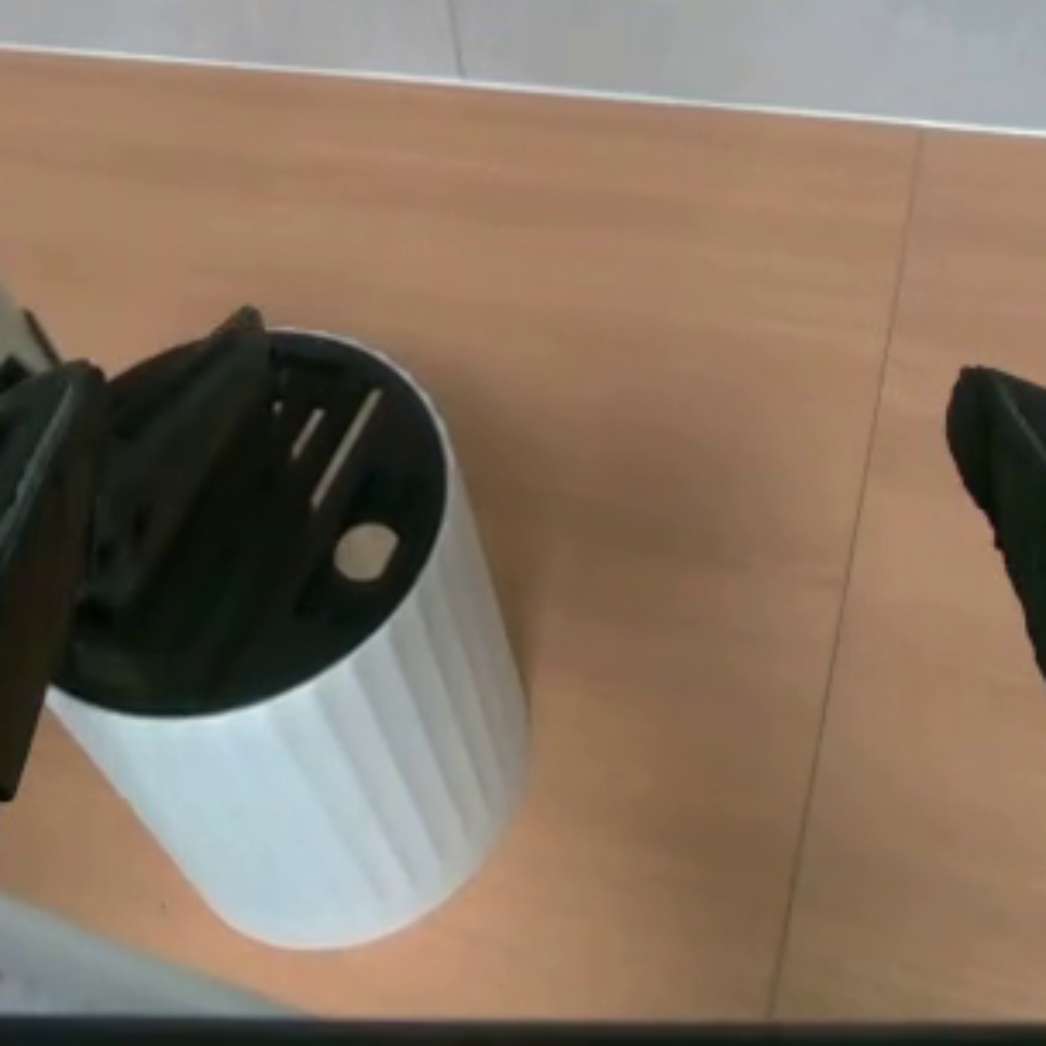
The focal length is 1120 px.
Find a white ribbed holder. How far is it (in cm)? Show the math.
Pixel: (325, 799)
Edges: (168, 853), (498, 616)
Size in the image = √((498 − 168)² + (853 − 616)²) = 406 px
Physical size ≈ 14.2 cm
Distance from the camera = focal length × physical size / size in the image = 1120 × 14.2 / 406 = 39.2 cm
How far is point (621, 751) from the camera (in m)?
0.492
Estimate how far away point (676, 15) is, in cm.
66.1
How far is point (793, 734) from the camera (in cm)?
48.6
